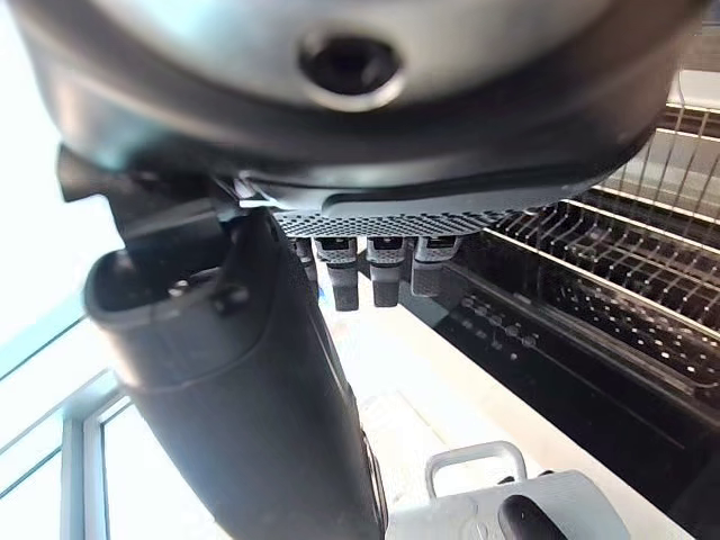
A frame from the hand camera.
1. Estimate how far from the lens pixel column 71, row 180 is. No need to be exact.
5 cm.
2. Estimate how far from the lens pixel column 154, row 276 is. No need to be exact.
6 cm.
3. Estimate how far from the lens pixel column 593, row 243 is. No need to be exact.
46 cm.
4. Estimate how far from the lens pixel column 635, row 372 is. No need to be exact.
35 cm.
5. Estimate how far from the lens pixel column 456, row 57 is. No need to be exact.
4 cm.
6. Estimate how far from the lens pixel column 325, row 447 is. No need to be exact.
7 cm.
